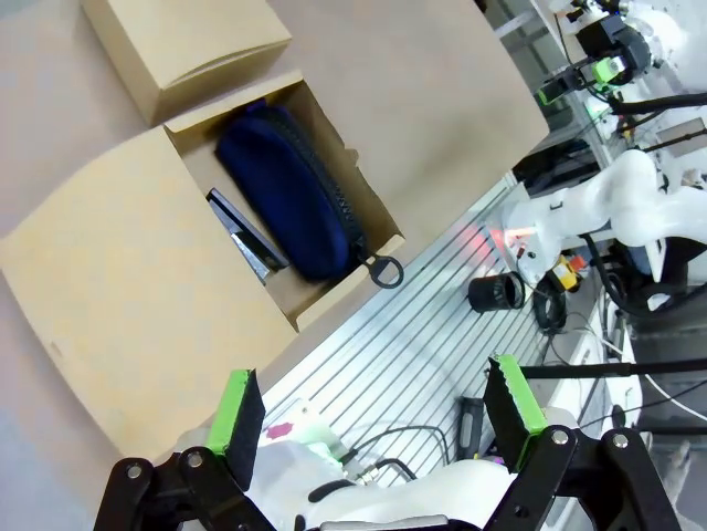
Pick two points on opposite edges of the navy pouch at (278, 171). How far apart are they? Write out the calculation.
Actual size ≈ 21.5 cm
Edges: (238, 117), (351, 270)
Size in the image = √((351 - 238)² + (270 - 117)²) = 190 px
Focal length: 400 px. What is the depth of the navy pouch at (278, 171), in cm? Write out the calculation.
Distance = focal length × actual size / size in the image = 400 × 21.5 / 190 = 45.3 cm
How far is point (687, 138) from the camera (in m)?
1.881
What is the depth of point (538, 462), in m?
0.082
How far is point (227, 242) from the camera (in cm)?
35.9
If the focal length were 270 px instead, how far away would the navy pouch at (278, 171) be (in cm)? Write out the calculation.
Distance = focal length × actual size / size in the image = 270 × 21.5 / 190 = 30.6 cm
